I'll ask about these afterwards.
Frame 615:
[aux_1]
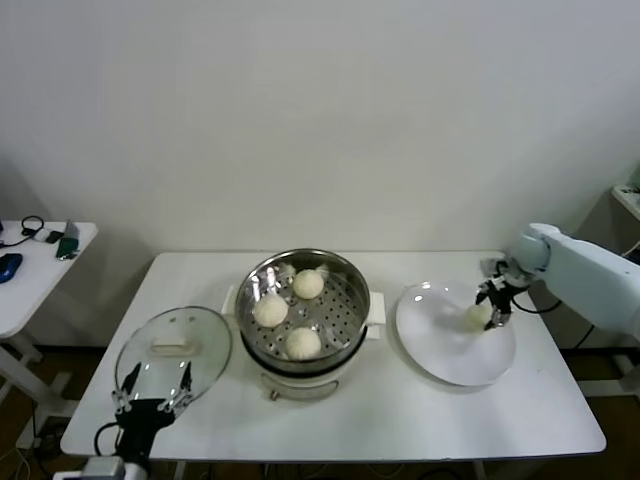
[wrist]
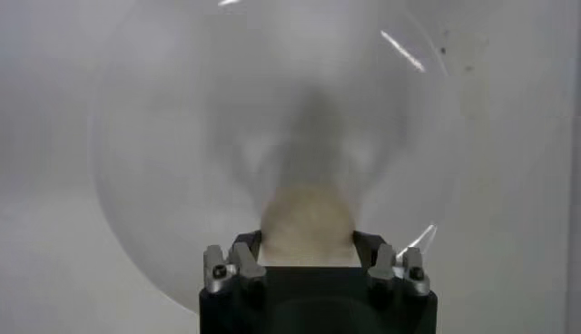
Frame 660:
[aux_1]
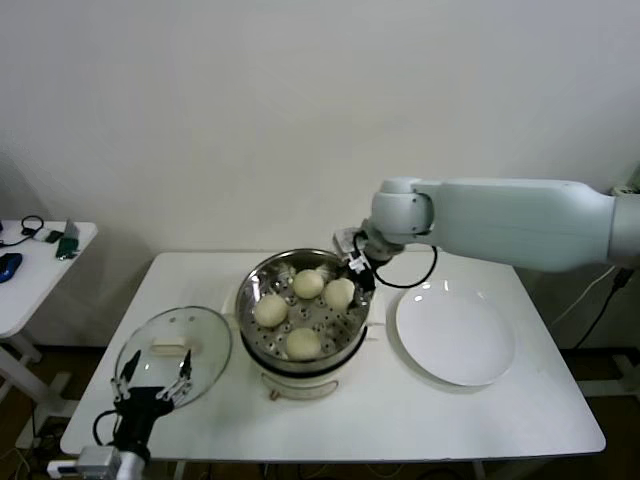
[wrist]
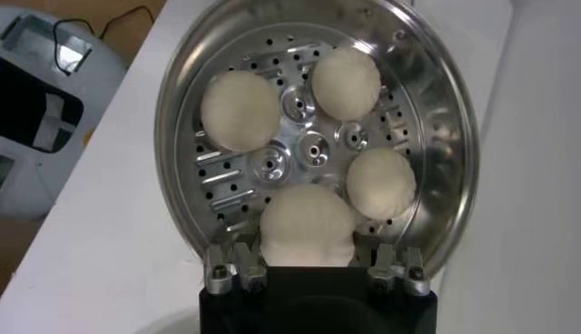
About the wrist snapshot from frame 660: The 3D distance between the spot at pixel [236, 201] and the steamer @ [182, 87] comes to 0.118 m.
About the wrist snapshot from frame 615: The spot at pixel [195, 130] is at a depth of 0.259 m.
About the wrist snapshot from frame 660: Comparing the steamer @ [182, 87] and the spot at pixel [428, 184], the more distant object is the spot at pixel [428, 184].
